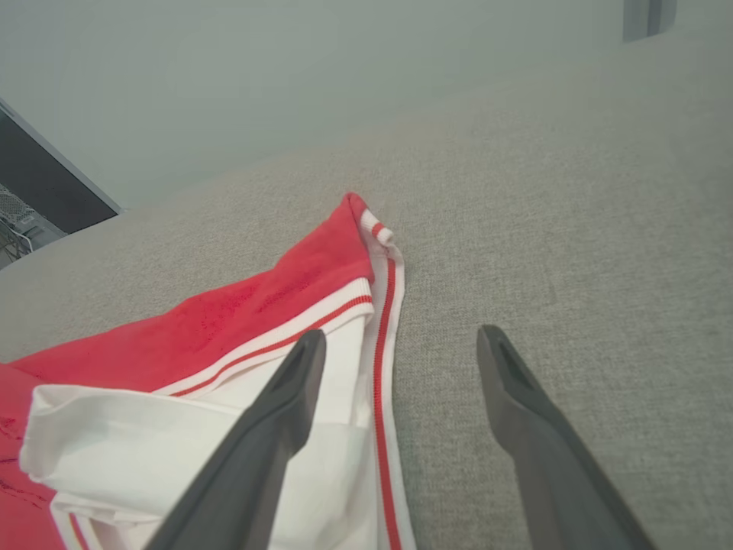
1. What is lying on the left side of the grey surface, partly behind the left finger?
It is a red and white piece of cloth with striped edges, possibly a garment.
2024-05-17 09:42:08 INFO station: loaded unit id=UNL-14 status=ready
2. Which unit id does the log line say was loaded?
UNL-14
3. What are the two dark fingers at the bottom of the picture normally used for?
Gripping and picking things up
4. Is the surface at (x=263, y=425) in excess of 10 centimetres from the lens?
no
5. Based on this photo, what's the distance between the point at (x=160, y=436) and the surface at (x=399, y=468), in cm? A rough figure will do.
8
6. Estimate the camera's range to the surface at (x=74, y=429). Use cm. A rough figure will do.
14
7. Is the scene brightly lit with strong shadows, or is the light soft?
The light is soft and even, with no strong shadows.
